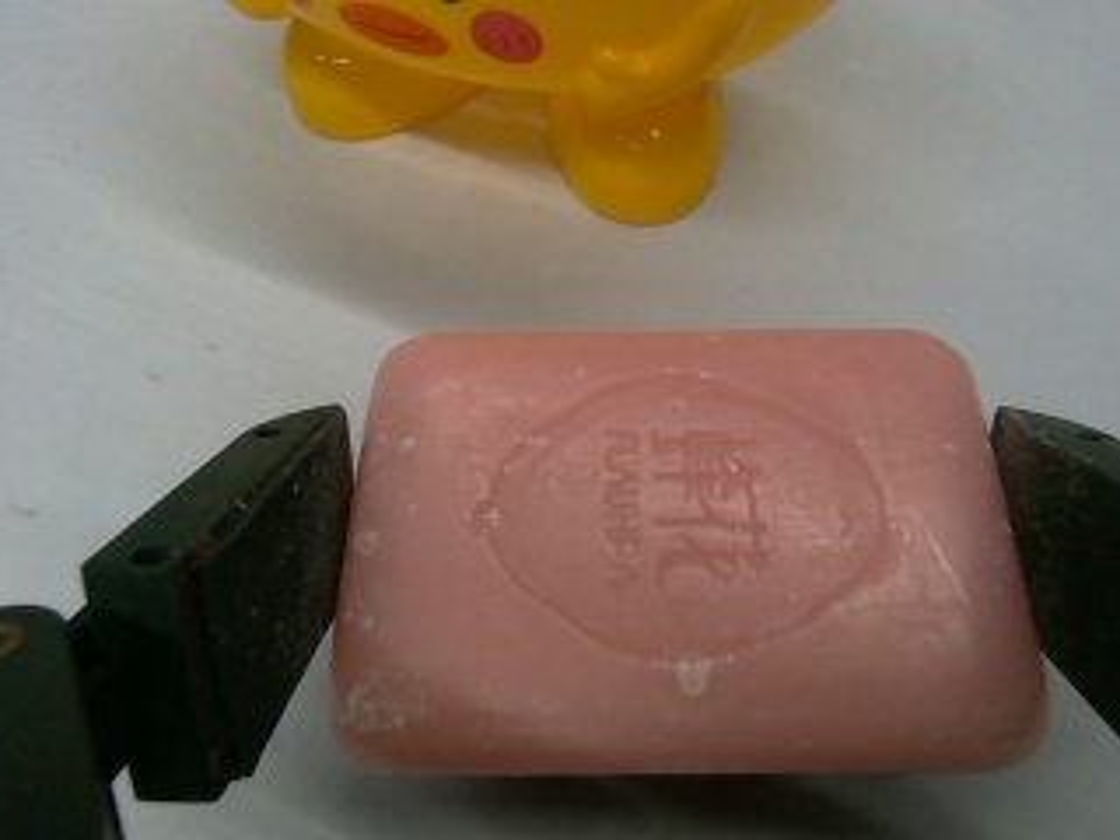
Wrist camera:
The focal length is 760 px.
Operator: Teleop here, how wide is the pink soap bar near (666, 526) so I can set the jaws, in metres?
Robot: About 0.043 m
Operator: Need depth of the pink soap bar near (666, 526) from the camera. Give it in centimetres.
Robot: About 7.3 cm
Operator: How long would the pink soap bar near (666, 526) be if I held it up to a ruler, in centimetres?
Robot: About 6.6 cm
